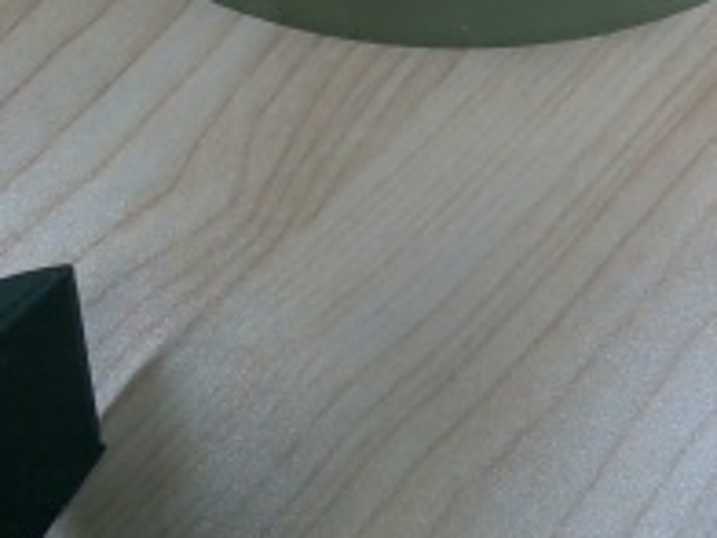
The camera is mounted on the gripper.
Range to pixel <305, 177>?

11.2 cm

Range to pixel <327, 258>?

10.7 cm

Range to pixel <448, 400>?

9.7 cm

Range to pixel <210, 521>?

9.3 cm

Range to pixel <349, 184>?

11.1 cm

Range to pixel <228, 331>?

10.3 cm

Let me know the depth of pixel <137, 506>.

9.4 cm

